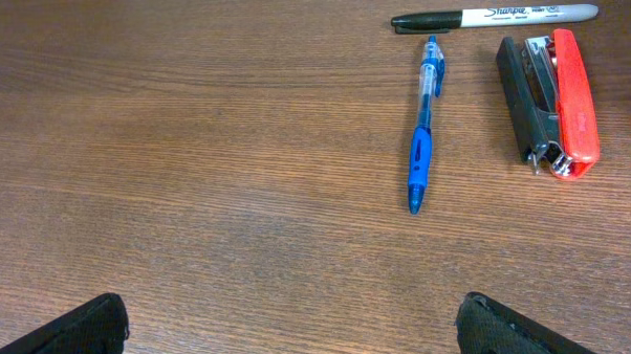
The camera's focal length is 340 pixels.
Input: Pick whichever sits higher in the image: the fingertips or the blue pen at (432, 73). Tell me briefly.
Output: The blue pen at (432, 73) is higher in the image.
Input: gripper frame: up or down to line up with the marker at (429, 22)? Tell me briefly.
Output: The gripper should go up.
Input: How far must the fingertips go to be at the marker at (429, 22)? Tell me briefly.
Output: Approximately 249 mm.
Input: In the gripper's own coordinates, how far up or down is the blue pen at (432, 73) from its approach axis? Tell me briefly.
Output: Move 41 mm up.
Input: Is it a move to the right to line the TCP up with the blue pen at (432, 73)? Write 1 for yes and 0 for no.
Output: 1
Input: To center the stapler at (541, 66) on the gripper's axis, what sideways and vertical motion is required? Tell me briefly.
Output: You'd move 151 mm right and 49 mm up.
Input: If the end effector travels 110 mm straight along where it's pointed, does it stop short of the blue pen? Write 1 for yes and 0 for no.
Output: 1
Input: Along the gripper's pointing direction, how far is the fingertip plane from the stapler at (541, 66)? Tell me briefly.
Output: I'd say 149 mm.
